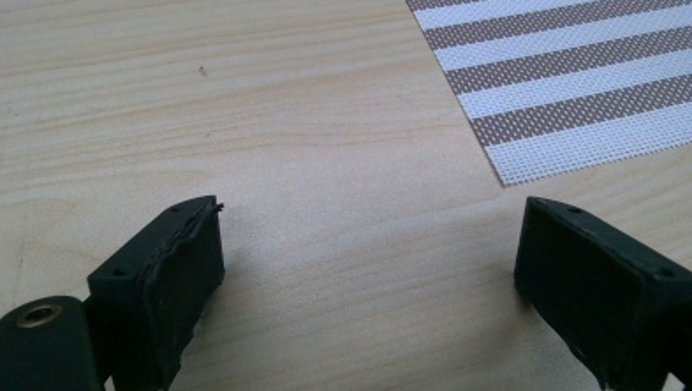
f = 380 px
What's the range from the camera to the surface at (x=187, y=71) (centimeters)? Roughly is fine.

About 14 cm.

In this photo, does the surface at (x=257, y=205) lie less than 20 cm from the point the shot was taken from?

Yes.

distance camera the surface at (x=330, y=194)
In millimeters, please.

About 113 mm.

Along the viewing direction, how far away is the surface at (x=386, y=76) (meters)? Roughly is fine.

About 0.14 m.

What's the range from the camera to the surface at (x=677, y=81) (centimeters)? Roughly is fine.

About 14 cm.

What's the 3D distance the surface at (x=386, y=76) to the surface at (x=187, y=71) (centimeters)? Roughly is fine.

About 7 cm.

